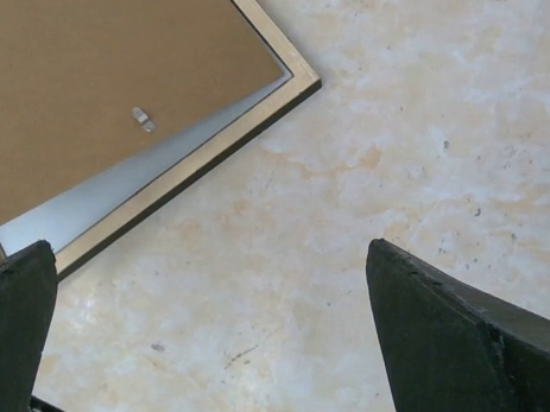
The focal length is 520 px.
To be in line with the small metal clip seen at [141, 116], the fingertips should slide 2.3 in to the left.
To be level with the small metal clip seen at [141, 116], the gripper must still advance 8.0 in.
